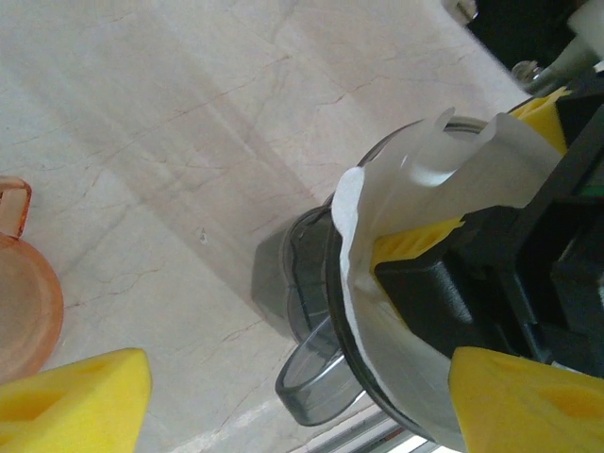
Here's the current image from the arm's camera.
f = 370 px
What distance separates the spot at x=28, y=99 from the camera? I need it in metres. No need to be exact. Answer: About 0.24 m.
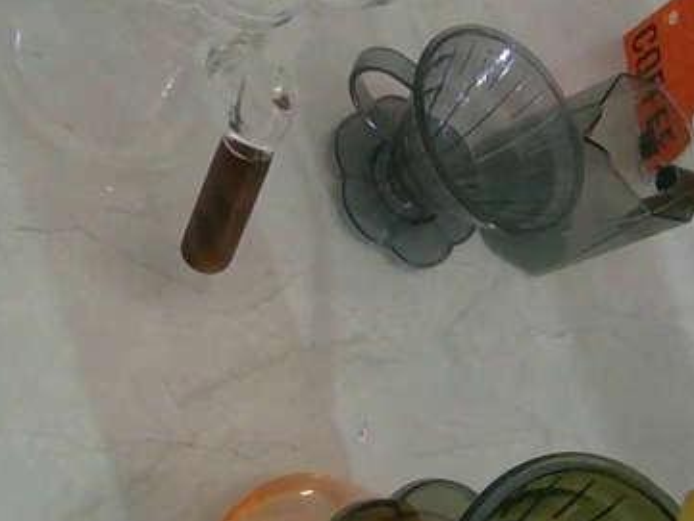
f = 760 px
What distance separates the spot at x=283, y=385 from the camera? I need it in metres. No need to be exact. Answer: About 0.35 m.
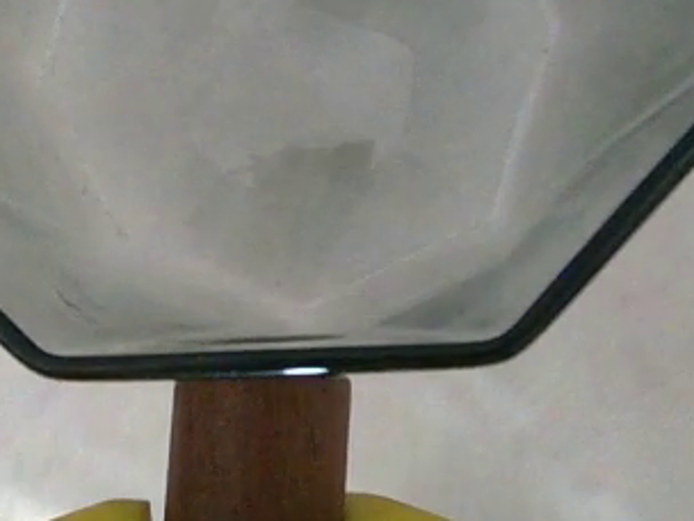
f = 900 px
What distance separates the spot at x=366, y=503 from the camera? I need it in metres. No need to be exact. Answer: About 0.09 m.
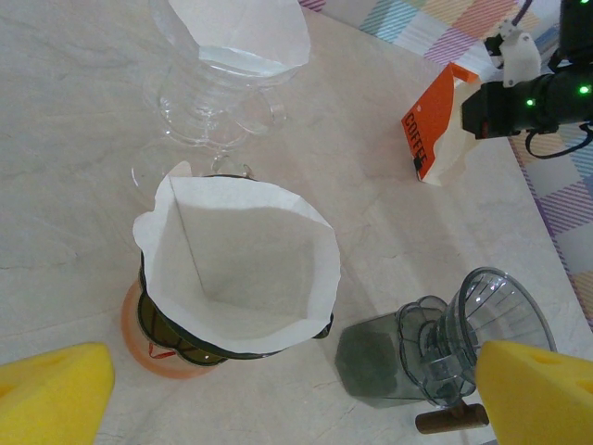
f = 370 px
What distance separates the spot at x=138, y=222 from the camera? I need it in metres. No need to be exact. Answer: About 0.16 m.
